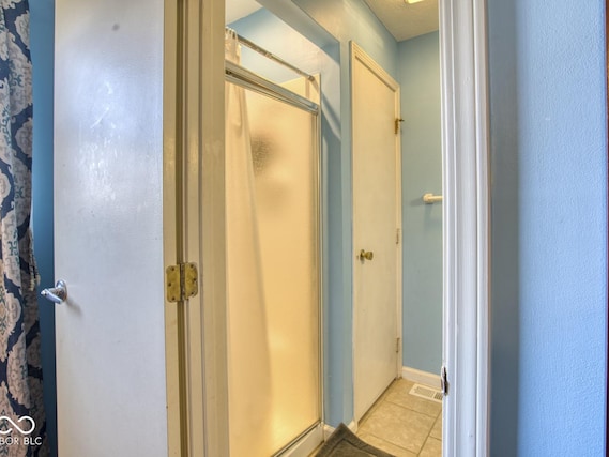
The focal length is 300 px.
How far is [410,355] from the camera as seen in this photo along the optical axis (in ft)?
7.42

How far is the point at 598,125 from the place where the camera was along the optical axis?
1.28 ft

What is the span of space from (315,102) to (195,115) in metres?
1.05

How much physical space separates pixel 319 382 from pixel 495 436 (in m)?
1.32

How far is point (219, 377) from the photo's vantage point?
84 cm

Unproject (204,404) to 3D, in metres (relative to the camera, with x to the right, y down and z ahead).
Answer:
(-0.26, 0.46, 0.80)

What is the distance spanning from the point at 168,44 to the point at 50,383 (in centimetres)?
150

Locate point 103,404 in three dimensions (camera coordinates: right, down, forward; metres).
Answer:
(-0.59, 0.52, 0.91)

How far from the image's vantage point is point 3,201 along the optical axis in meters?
1.15

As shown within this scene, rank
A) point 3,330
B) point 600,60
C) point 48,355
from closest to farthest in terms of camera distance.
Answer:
point 600,60 → point 3,330 → point 48,355

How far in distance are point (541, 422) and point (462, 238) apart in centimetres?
30

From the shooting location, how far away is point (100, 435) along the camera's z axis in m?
0.92

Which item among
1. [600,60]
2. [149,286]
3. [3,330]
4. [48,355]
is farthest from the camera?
[48,355]

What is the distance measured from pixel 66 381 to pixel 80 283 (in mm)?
373

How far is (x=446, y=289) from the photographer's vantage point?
529 mm

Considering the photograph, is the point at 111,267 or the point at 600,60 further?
the point at 111,267

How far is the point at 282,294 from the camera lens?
149 centimetres

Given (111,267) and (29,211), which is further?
(29,211)

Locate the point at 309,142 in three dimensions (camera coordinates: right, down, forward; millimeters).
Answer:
(33, -470, 1649)

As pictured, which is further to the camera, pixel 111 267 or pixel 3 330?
pixel 3 330

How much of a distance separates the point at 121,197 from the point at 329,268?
44.0 inches

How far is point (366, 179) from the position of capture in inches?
72.9

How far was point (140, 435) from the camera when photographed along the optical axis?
0.79m
